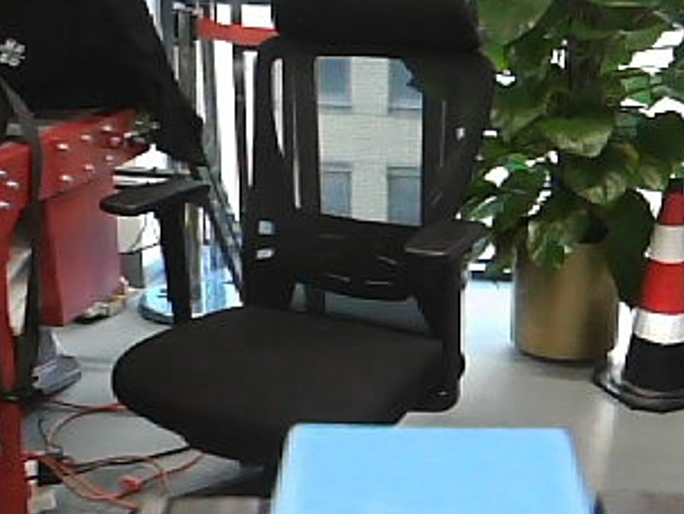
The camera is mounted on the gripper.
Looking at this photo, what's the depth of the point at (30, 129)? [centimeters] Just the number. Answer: 185
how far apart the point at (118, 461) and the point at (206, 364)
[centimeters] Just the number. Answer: 58
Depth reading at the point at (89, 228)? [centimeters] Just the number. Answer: 203
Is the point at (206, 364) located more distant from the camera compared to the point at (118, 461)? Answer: no
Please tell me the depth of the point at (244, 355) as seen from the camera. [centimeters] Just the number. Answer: 189
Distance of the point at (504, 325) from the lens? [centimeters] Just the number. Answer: 298
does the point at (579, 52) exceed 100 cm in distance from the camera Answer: yes
